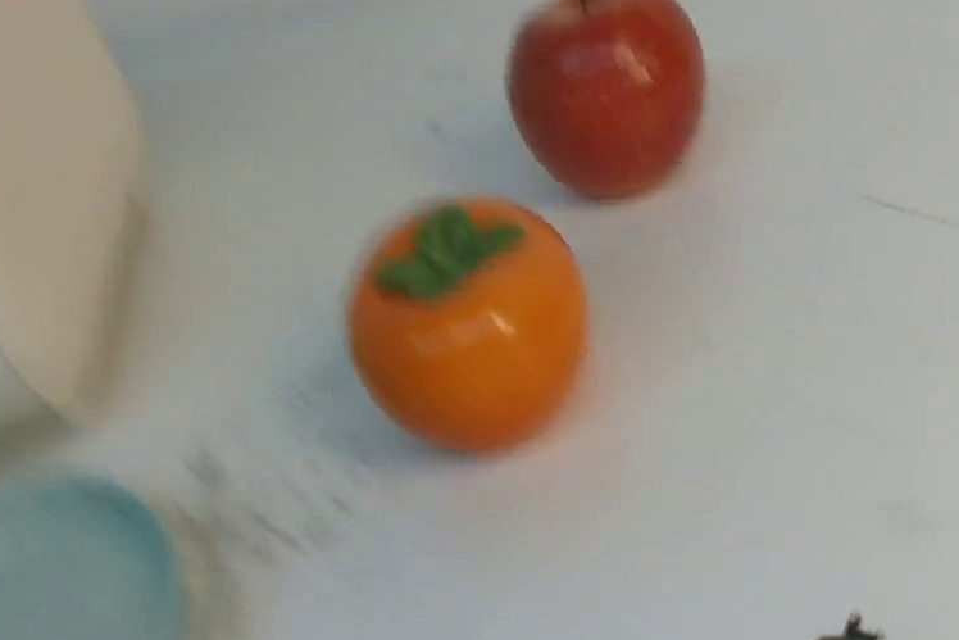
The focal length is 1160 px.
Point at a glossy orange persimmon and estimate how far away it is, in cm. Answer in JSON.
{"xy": [472, 300], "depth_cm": 35.9}
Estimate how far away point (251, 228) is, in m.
0.580
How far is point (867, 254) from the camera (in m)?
0.419
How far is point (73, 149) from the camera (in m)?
0.519
